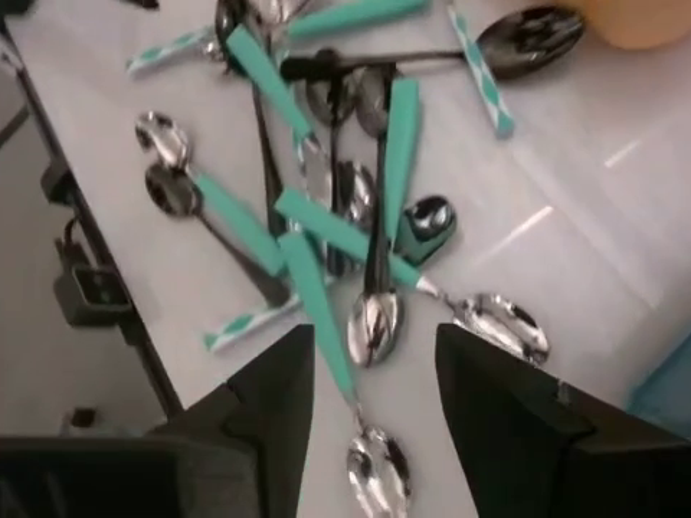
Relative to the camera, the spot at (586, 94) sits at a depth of 293 mm.
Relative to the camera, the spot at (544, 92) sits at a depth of 302 mm.
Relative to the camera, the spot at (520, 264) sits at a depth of 290 mm.
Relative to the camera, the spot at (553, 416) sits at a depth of 64 mm.
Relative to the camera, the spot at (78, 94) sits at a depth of 453 mm.
